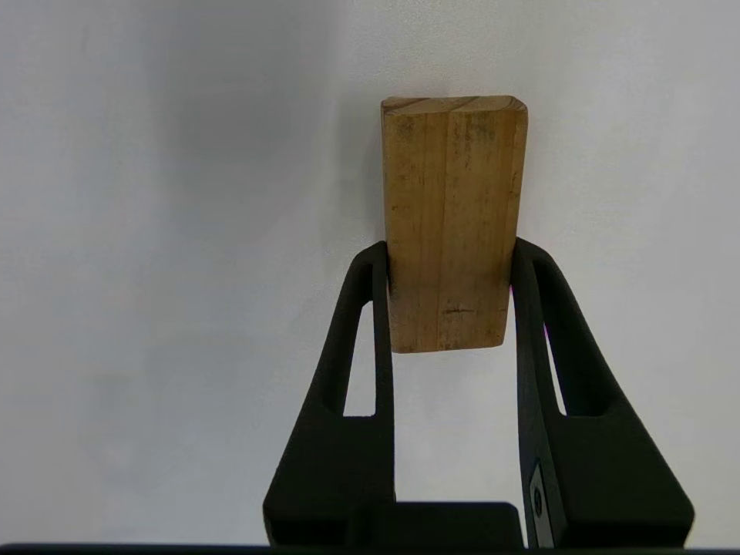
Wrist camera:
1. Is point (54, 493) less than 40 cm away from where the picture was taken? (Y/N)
Y.
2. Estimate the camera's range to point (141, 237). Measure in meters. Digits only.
0.157
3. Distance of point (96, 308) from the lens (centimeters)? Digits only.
16.4
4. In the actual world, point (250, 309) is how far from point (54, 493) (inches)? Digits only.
4.8
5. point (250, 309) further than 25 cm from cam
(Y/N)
N.
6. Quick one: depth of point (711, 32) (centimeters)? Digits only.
13.1
